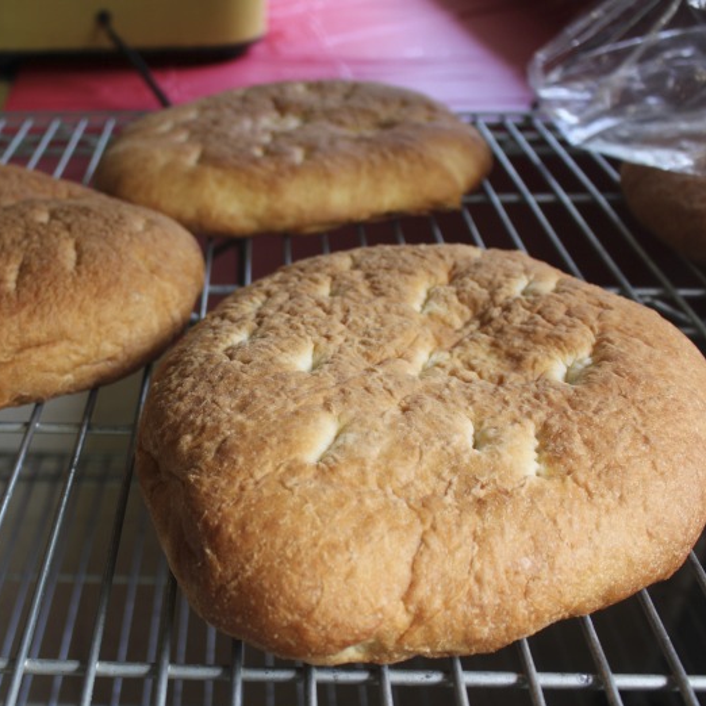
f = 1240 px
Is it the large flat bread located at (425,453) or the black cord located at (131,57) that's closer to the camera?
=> large flat bread
